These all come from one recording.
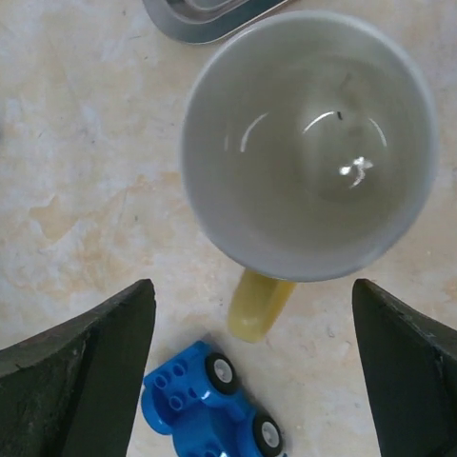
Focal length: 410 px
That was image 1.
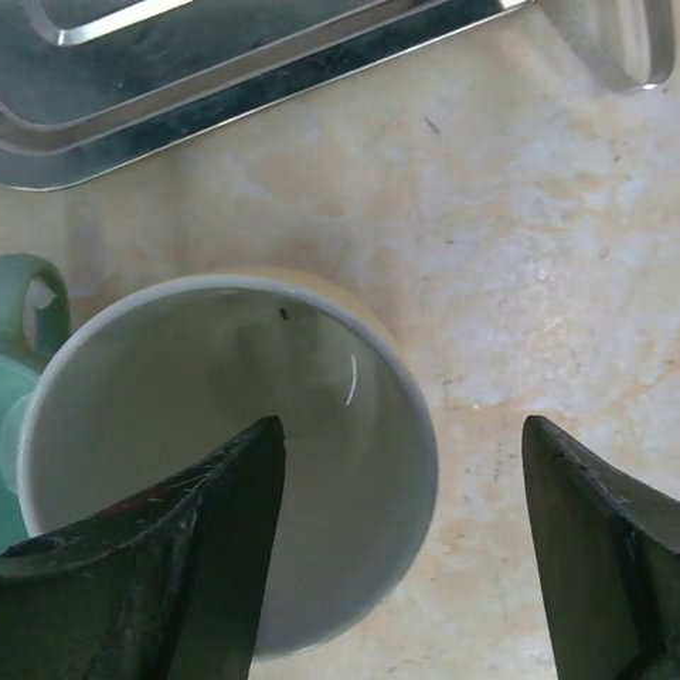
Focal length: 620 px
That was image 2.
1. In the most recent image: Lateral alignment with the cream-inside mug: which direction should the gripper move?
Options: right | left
left
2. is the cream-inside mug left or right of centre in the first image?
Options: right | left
right
